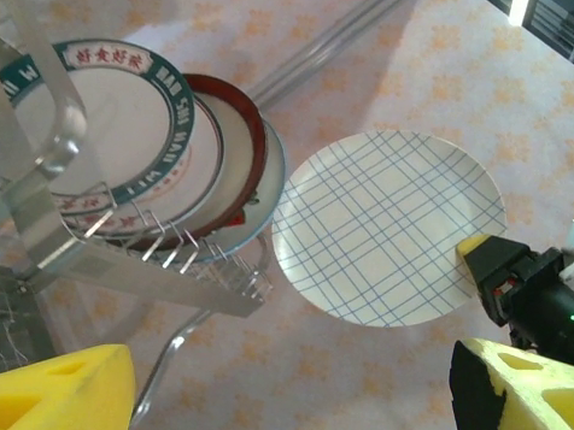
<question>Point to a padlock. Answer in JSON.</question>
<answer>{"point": null}</answer>
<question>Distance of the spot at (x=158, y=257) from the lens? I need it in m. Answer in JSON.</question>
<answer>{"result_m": 0.440}</answer>
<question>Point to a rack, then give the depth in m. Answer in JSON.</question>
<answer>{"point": [148, 261], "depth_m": 0.359}</answer>
